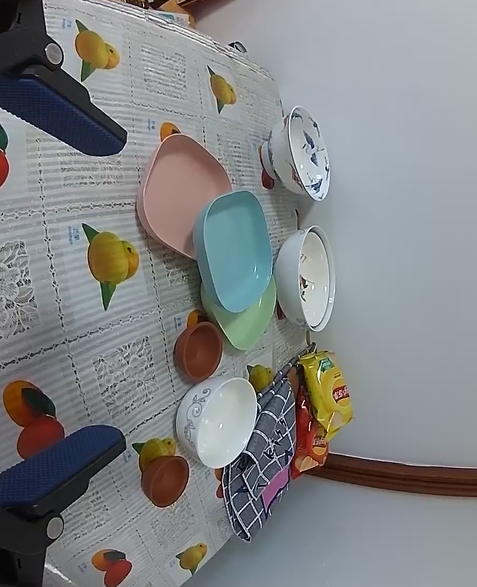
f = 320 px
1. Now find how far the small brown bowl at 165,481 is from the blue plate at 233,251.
Around 31.4 cm
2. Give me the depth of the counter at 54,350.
Around 26.1 cm
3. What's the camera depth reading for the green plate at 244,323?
Around 49.0 cm
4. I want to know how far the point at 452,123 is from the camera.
Around 46.8 cm
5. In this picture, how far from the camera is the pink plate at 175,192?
Around 37.6 cm
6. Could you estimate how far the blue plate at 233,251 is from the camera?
Around 42.2 cm
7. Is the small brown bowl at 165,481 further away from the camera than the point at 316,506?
No
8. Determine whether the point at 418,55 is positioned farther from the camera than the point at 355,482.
No
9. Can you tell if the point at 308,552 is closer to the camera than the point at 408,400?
Yes
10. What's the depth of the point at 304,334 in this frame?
Around 71.5 cm
